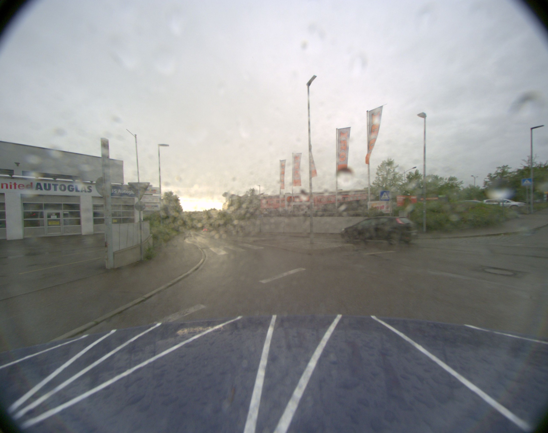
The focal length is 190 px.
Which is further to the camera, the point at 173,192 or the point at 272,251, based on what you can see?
the point at 173,192

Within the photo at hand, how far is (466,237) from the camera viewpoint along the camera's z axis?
1114 centimetres

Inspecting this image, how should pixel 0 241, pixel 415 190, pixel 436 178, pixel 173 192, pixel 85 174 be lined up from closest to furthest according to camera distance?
1. pixel 0 241
2. pixel 85 174
3. pixel 415 190
4. pixel 436 178
5. pixel 173 192

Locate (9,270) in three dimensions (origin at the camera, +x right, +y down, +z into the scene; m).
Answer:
(-8.66, 1.70, 6.28)

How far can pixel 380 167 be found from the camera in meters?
35.4

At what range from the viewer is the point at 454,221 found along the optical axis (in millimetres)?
12787

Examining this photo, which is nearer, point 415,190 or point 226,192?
point 415,190

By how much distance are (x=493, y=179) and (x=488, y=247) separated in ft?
205

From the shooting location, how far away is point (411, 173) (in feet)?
136

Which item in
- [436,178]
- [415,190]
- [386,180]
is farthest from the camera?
[436,178]

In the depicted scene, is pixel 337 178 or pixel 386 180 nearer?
pixel 337 178

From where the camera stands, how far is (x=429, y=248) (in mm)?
8311

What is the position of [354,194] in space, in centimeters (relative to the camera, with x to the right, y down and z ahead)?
(2599, -785, 6283)

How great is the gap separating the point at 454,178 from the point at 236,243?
71184mm

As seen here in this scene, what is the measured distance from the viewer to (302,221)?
77.1 feet

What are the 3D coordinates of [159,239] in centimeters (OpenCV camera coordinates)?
(-849, 150, 1413)

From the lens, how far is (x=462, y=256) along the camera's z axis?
705 centimetres

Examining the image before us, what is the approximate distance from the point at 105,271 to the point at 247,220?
34.6 metres

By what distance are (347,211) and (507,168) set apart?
5961cm

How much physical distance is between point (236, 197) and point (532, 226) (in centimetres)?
5489

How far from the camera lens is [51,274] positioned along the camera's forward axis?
569cm

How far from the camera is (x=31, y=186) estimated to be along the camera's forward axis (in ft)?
49.2

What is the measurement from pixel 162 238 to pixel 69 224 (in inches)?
354
